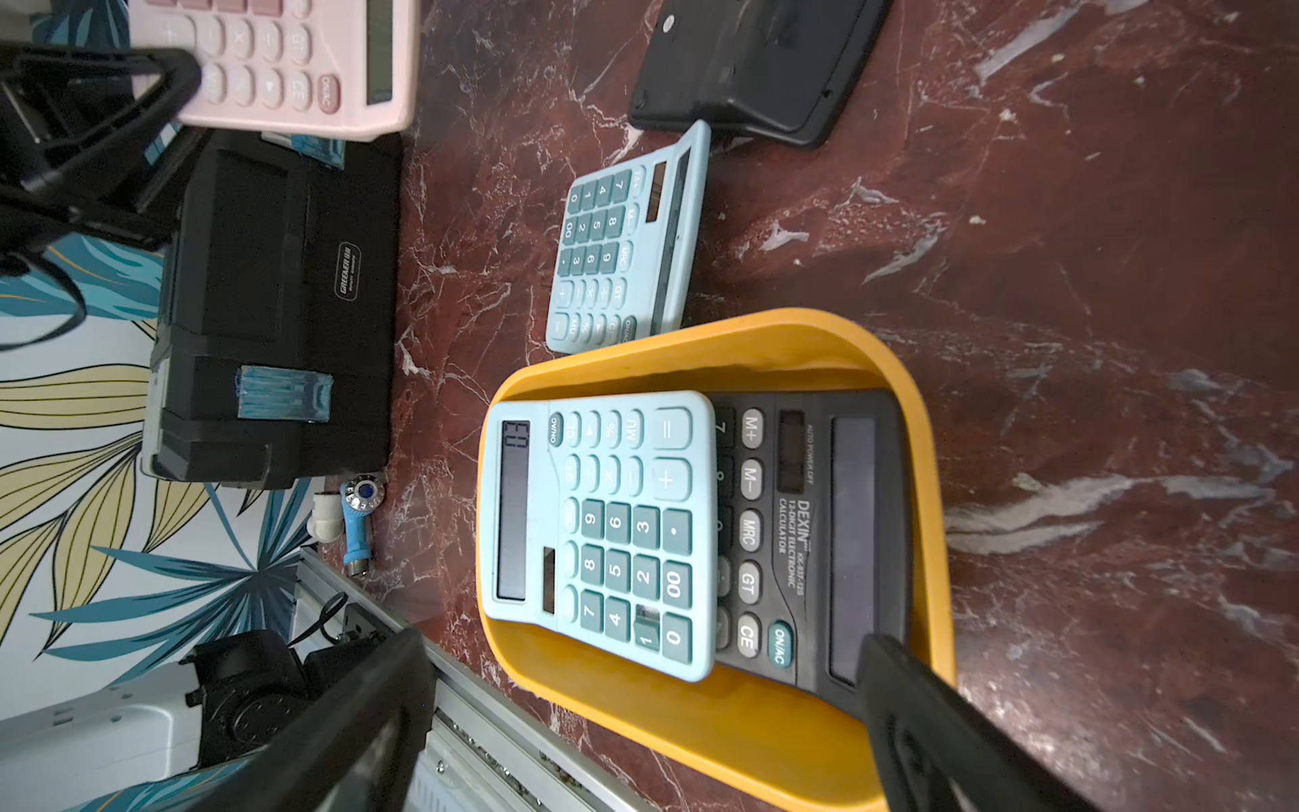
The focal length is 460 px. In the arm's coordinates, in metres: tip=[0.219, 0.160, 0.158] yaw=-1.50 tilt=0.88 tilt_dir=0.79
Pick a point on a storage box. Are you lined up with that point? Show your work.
Storage box: at (703, 338)
Going straight down, the gripper lands at: (821, 571)
Error right in the image ≈ -0.033 m
Error up in the image ≈ 0.089 m
Image right, in the arm's axes = (cos(yaw), sin(yaw)) = (cos(-1.50), sin(-1.50)) = (0.071, -0.997)
Image up, in the arm's axes = (-sin(yaw), cos(yaw)) = (0.997, 0.071)
Move = error right * image right + error up * image up = -0.033 * (0.071, -0.997) + 0.089 * (0.997, 0.071) = (0.086, 0.039) m
Goal = tip + move = (0.219, 0.160) + (0.086, 0.039) = (0.305, 0.199) m
Distance to move = sqrt(0.086^2 + 0.039^2) = 0.094 m
Lined up (within 0.02 m)? 0.094 >= 0.02, so no
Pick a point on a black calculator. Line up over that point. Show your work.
Black calculator: at (807, 526)
Going straight down, the gripper lands at: (821, 571)
Error right in the image ≈ -0.005 m
Error up in the image ≈ 0.016 m
Image right, in the arm's axes = (cos(yaw), sin(yaw)) = (cos(-1.50), sin(-1.50)) = (0.071, -0.997)
Image up, in the arm's axes = (-sin(yaw), cos(yaw)) = (0.997, 0.071)
Move = error right * image right + error up * image up = -0.005 * (0.071, -0.997) + 0.016 * (0.997, 0.071) = (0.016, 0.006) m
Goal = tip + move = (0.219, 0.160) + (0.016, 0.006) = (0.235, 0.166) m
Distance to move = sqrt(0.016^2 + 0.006^2) = 0.017 m
Lined up before moving (within 0.02 m)? 0.017 < 0.02, so yes
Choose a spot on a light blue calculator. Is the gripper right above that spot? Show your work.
Light blue calculator: at (604, 526)
Going straight down, the gripper lands at: (821, 571)
Error right in the image ≈ -0.101 m
Error up in the image ≈ 0.011 m
Image right, in the arm's axes = (cos(yaw), sin(yaw)) = (cos(-1.50), sin(-1.50)) = (0.071, -0.997)
Image up, in the arm's axes = (-sin(yaw), cos(yaw)) = (0.997, 0.071)
Move = error right * image right + error up * image up = -0.101 * (0.071, -0.997) + 0.011 * (0.997, 0.071) = (0.004, 0.101) m
Goal = tip + move = (0.219, 0.160) + (0.004, 0.101) = (0.223, 0.261) m
Distance to move = sqrt(0.004^2 + 0.101^2) = 0.101 m
Lined up (within 0.02 m)? 0.101 >= 0.02, so no
